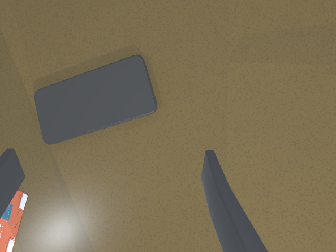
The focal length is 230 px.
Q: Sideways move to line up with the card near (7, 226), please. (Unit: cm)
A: 16.6 centimeters left
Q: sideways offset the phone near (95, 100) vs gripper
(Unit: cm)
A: 4.7 centimeters left
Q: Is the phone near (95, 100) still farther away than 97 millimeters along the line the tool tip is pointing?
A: Yes
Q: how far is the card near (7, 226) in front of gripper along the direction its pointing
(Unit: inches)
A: Around 3.4 inches
